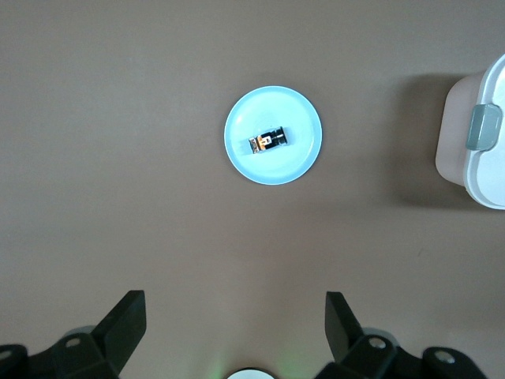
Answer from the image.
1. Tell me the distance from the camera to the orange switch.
About 56.5 cm.
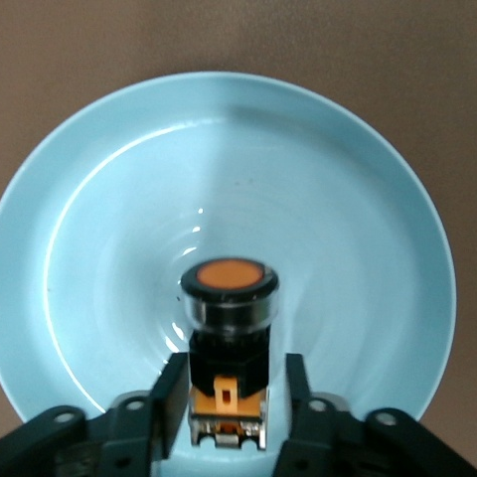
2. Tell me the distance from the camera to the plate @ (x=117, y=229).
About 15.8 cm.
